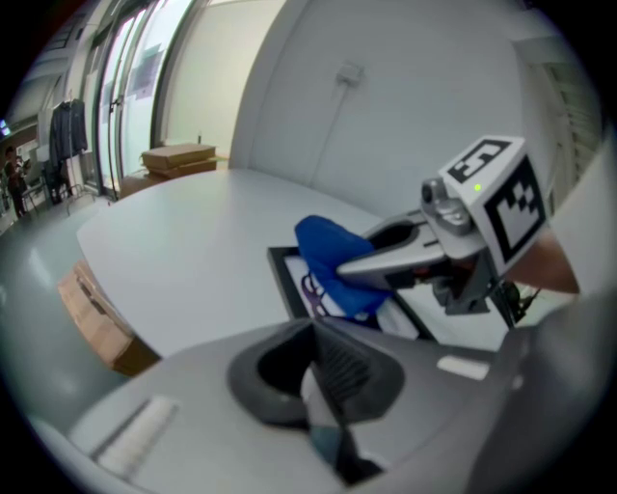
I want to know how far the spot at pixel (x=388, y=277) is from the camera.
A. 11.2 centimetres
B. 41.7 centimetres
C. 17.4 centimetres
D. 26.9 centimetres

A

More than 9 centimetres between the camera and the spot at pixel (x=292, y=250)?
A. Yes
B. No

A

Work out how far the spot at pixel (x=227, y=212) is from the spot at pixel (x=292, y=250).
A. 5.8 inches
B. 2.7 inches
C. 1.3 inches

A

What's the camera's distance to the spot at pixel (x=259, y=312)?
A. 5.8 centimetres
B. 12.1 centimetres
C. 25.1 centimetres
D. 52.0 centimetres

B

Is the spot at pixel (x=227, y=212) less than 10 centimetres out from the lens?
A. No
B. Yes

A

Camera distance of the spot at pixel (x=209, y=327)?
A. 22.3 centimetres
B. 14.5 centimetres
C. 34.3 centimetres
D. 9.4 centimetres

D

